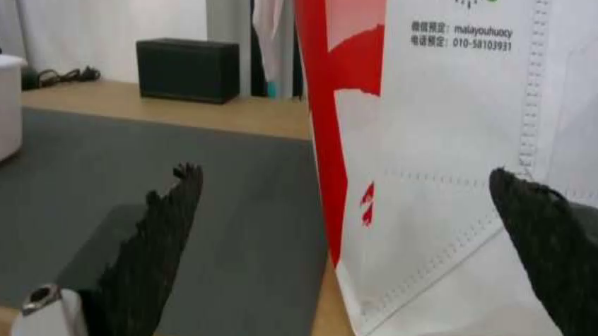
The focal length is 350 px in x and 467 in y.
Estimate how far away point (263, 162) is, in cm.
51.6
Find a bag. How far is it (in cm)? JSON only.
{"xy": [470, 49], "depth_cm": 19.8}
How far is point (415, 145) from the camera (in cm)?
21.3
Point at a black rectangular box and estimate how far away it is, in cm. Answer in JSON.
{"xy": [199, 70], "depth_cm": 76.8}
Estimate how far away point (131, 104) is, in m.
0.749
